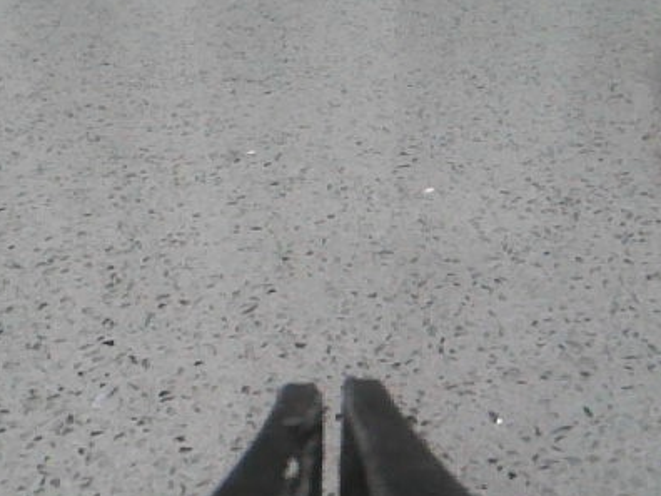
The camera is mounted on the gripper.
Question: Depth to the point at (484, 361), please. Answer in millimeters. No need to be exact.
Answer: 197 millimetres

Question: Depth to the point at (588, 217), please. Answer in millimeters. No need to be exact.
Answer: 248 millimetres

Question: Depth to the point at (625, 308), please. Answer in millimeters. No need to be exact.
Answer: 214 millimetres

